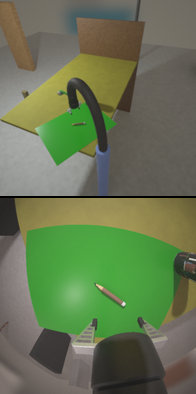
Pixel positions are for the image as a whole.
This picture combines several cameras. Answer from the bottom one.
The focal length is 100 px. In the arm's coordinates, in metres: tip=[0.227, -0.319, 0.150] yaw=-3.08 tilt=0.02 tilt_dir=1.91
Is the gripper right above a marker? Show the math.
Marker: at (110, 294)
Where the gripper would land: (111, 289)
Error right in the picture: about -0.003 m
Error up in the picture: about -0.010 m
Picture right, in the arm's axes = (cos(yaw), sin(yaw)) = (cos(-3.08), sin(-3.08)) = (-0.998, -0.062)
Picture up, in the arm's axes = (-sin(yaw), cos(yaw)) = (0.062, -0.998)
Move = error right * picture right + error up * picture up = -0.003 * (-0.998, -0.062) + (-0.010) * (0.062, -0.998) = (0.002, 0.010) m
New position = tip + move = (0.227, -0.319) + (0.002, 0.010) = (0.229, -0.309) m
Length of the move = sqrt(0.002^2 + 0.010^2) = 0.010 m
Lined up (within 0.02 m)? 0.010 < 0.02, so yes
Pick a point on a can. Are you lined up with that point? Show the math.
Can: at (195, 268)
Where the gripper would land: (111, 289)
Error right in the picture: about 0.182 m
Error up in the picture: about 0.088 m
Picture right, in the arm's axes = (cos(yaw), sin(yaw)) = (cos(-3.08), sin(-3.08)) = (-0.998, -0.062)
Picture up, in the arm's axes = (-sin(yaw), cos(yaw)) = (0.062, -0.998)
Move = error right * picture right + error up * picture up = 0.182 * (-0.998, -0.062) + 0.088 * (0.062, -0.998) = (-0.176, -0.099) m
New position = tip + move = (0.227, -0.319) + (-0.176, -0.099) = (0.051, -0.418) m
Length of the move = sqrt((-0.176)^2 + (-0.099)^2) = 0.202 m
Lined up (within 0.02 m)? 0.202 >= 0.02, so no
